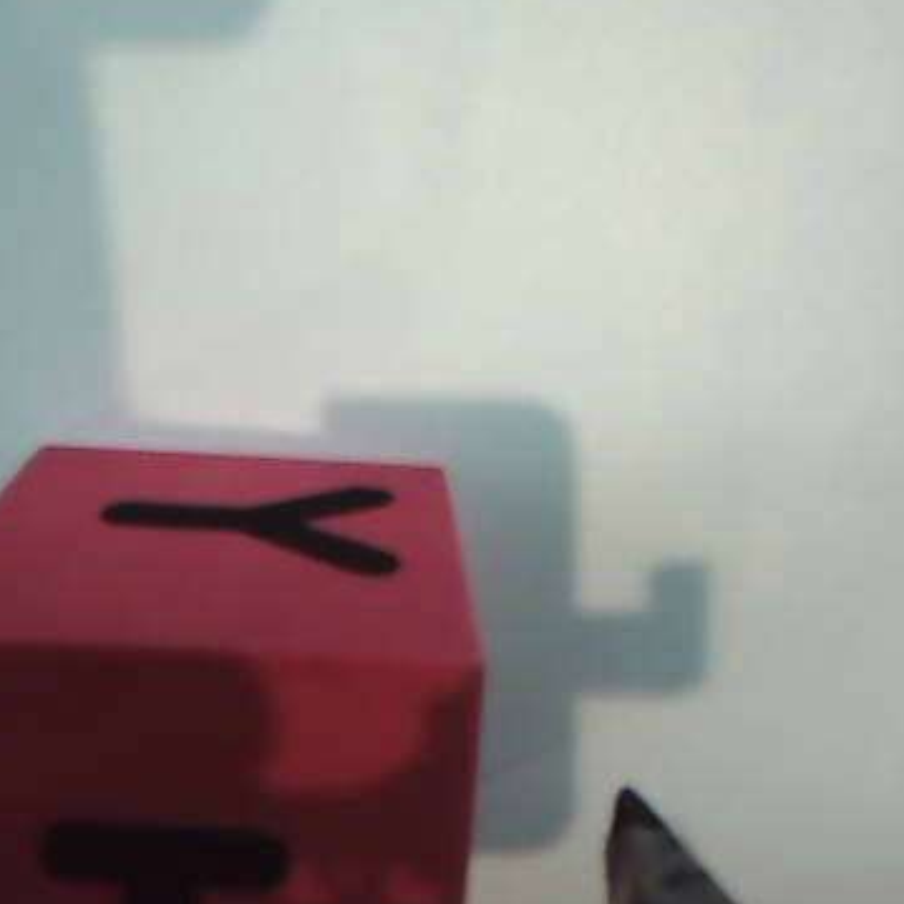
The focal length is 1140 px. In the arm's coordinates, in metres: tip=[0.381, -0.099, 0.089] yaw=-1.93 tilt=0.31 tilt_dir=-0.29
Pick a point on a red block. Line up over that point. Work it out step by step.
Red block: pixel (185, 673)
Going straight down, the gripper lands at: (249, 830)
Gap right in the picture ~ -0.005 m
Gap up in the picture ~ 0.015 m
Picture right, in the arm's axes = (cos(yaw), sin(yaw)) = (cos(-1.93), sin(-1.93)) = (-0.352, -0.936)
Picture up, in the arm's axes = (-sin(yaw), cos(yaw)) = (0.936, -0.352)
Move = gap right * picture right + gap up * picture up = -0.005 * (-0.352, -0.936) + 0.015 * (0.936, -0.352) = (0.016, -0.001) m
New position = tip + move = (0.381, -0.099) + (0.016, -0.001) = (0.397, -0.100) m
Length of the move = sqrt(0.016**2 + (-0.001)**2) = 0.016 m
Lined up already (within 0.02 m)? 0.016 < 0.02, so yes
